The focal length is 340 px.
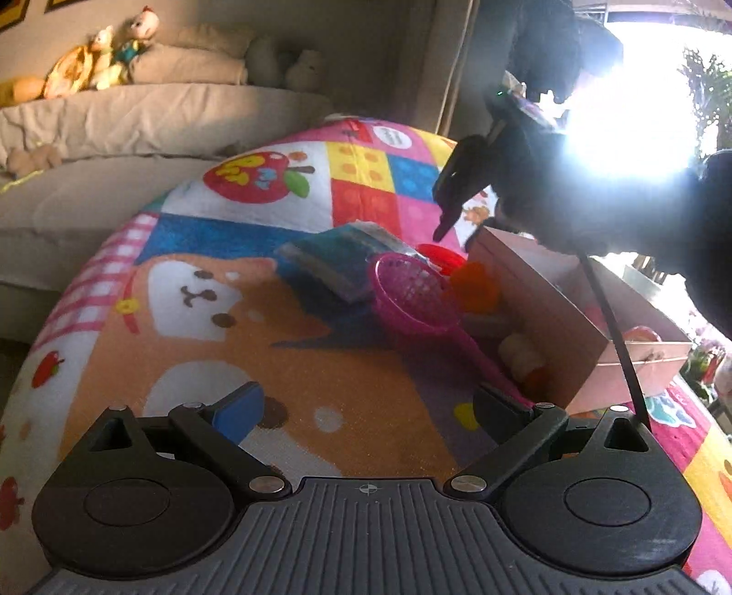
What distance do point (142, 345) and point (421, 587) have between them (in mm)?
187

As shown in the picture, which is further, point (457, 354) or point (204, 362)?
point (457, 354)

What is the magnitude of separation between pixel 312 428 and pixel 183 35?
1.41 metres

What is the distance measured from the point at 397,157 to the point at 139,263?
0.41m

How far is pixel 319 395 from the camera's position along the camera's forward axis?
0.18m

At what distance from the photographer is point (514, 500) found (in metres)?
0.05

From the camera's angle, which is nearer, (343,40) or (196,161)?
(196,161)

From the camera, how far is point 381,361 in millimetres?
222

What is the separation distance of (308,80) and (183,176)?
61.1cm

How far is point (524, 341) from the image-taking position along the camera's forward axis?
24.7 cm

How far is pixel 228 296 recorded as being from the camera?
235mm

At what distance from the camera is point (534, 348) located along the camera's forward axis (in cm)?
24.0

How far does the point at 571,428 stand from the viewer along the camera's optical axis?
78 mm

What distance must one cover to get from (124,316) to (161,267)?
7.1cm

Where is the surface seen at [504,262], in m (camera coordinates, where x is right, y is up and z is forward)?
(0.125, 0.035, 0.289)

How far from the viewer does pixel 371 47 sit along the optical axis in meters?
1.08

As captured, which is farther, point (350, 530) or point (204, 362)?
point (204, 362)

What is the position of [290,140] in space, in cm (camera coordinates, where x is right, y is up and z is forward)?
(-11.5, 24.6, 47.3)

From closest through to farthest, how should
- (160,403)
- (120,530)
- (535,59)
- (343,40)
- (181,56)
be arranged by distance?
(120,530)
(160,403)
(181,56)
(343,40)
(535,59)

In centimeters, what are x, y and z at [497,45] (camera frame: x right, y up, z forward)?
(46.3, 90.2, 88.6)

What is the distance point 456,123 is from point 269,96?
641 mm

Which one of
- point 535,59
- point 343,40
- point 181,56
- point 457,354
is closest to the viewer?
point 457,354

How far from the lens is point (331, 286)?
0.25 m
